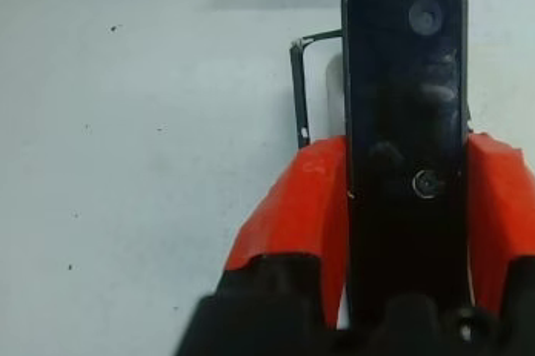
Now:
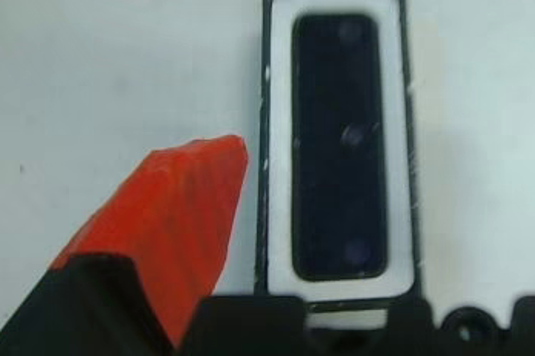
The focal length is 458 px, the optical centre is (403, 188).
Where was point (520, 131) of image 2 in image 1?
out of view
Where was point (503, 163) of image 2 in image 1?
out of view
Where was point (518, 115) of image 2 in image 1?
out of view
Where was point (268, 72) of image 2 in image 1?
[304, 129]
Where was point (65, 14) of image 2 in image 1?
[100, 100]
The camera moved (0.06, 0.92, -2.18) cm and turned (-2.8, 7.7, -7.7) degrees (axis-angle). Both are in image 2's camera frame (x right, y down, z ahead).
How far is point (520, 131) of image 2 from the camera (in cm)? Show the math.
Same point in image 1: out of view, so can't triangulate
Depth ≈ 17.2 cm
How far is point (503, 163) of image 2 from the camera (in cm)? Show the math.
Same point in image 1: out of view, so can't triangulate
Depth ≈ 16.8 cm
